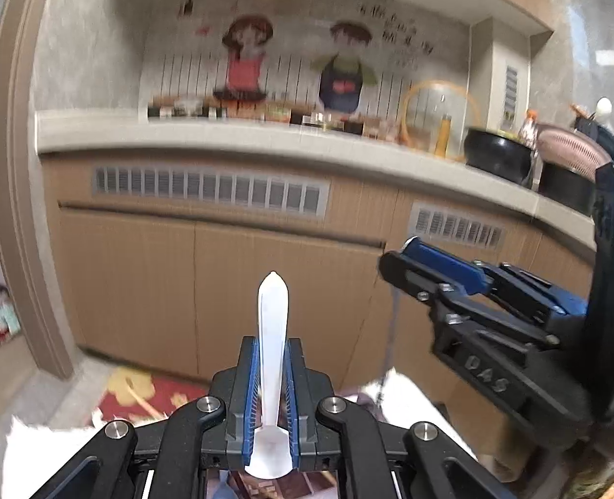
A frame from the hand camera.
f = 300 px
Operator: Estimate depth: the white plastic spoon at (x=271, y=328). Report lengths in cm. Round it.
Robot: ~12 cm.
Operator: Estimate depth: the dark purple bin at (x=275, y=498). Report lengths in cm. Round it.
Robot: ~17 cm.
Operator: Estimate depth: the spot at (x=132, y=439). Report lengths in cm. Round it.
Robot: ~5 cm.
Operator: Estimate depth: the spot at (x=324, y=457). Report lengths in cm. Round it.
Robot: ~6 cm.
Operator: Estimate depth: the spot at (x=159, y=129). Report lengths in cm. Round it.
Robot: ~55 cm.
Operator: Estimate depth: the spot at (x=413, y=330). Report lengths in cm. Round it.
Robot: ~78 cm.
